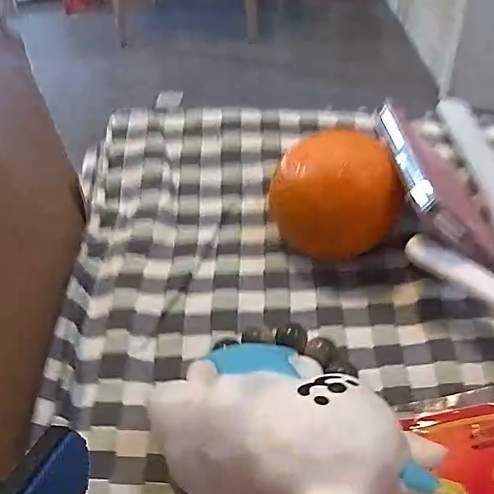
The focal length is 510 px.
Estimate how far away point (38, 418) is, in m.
0.15
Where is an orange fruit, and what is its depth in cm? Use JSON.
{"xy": [335, 190], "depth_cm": 18.5}
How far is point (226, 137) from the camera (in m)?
0.25
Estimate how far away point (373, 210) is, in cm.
18.6
